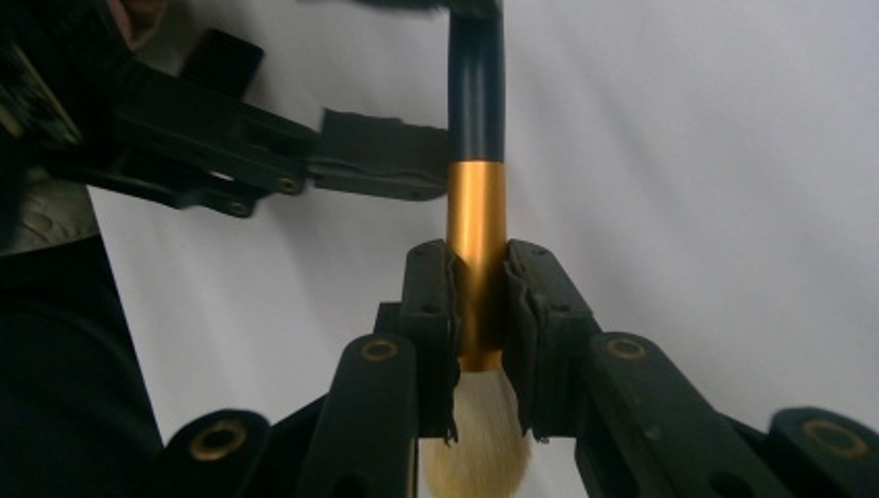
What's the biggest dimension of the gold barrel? Approximately 1.7 inches.
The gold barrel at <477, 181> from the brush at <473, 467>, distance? Approximately 2.2 inches.
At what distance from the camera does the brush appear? Approximately 3.4 inches.
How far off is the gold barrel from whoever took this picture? Approximately 3.5 inches.
